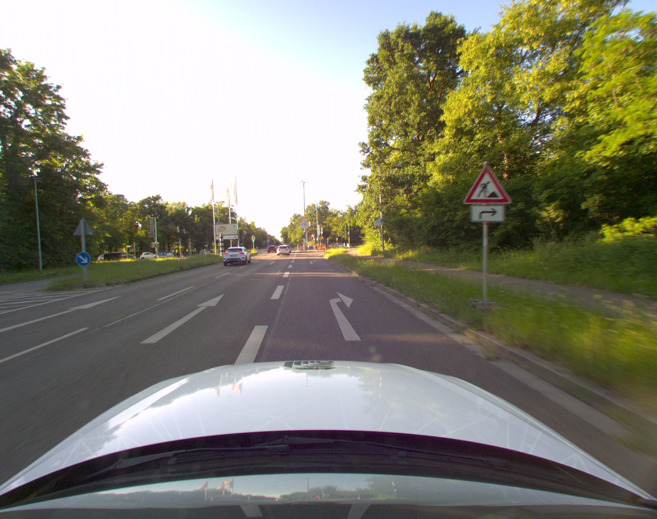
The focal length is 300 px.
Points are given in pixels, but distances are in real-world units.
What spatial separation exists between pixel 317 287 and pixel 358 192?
86.8 ft

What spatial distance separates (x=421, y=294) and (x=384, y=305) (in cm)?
91

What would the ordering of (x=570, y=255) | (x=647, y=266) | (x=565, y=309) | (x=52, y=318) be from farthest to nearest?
(x=570, y=255) > (x=647, y=266) > (x=52, y=318) > (x=565, y=309)

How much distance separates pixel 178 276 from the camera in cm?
1644

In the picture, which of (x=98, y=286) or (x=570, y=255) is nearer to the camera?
(x=570, y=255)

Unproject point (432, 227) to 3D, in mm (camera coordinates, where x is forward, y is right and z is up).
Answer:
(19885, 6540, 2062)

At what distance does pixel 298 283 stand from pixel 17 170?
29992 millimetres

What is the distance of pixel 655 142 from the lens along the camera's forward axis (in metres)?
13.7

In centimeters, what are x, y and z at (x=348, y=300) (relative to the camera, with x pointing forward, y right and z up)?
(857, 52, -110)

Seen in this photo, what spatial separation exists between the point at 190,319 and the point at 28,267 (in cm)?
3109

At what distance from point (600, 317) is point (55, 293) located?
1532 centimetres

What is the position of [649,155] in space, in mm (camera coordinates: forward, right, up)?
(14202, 13879, 4489)

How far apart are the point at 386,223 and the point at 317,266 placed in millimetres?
6921

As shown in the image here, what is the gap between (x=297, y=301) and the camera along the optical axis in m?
8.37

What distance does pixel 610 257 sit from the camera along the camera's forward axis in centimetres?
898

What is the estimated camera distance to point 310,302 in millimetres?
8292

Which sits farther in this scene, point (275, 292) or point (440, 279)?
point (275, 292)

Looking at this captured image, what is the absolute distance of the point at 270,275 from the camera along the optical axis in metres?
16.0

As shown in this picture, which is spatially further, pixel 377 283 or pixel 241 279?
pixel 241 279

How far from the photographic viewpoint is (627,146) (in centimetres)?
1507

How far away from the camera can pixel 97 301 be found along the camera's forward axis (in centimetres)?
871

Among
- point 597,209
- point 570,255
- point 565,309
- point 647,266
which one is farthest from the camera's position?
point 597,209

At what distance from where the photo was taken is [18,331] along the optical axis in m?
5.49
